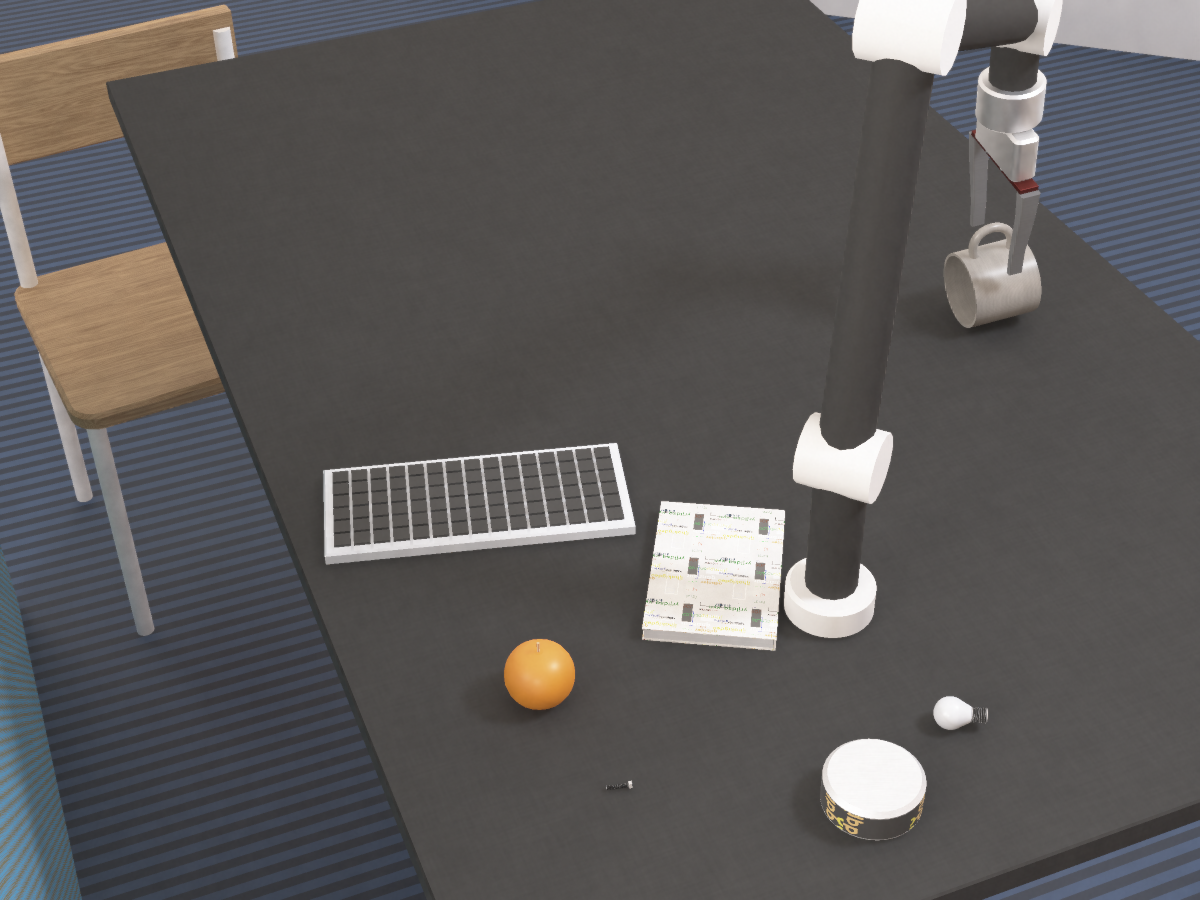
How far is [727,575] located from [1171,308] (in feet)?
7.304

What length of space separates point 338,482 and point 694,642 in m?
0.409

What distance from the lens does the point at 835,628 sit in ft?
5.301

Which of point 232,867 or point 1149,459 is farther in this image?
point 232,867

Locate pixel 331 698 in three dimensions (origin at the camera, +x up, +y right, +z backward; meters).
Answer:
(-0.392, -0.423, -2.804)

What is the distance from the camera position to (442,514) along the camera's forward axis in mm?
1742

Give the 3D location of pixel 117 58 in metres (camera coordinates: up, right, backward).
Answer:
(0.606, -0.746, -2.751)

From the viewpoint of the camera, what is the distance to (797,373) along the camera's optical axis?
1.941 m

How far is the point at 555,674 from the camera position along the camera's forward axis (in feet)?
5.026

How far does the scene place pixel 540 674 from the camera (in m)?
1.528

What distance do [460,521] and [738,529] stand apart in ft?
0.889

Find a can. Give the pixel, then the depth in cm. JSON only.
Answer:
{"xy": [872, 789], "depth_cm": 144.6}

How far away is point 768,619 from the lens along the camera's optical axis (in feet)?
5.340

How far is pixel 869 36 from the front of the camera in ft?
4.381

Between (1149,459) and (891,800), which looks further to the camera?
(1149,459)

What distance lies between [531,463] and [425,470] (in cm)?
10.7

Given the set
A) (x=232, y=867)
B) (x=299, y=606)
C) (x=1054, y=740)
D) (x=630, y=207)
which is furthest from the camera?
(x=299, y=606)

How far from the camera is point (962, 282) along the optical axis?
6.631 feet

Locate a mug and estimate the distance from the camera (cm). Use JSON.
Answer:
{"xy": [989, 280], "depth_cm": 194.1}
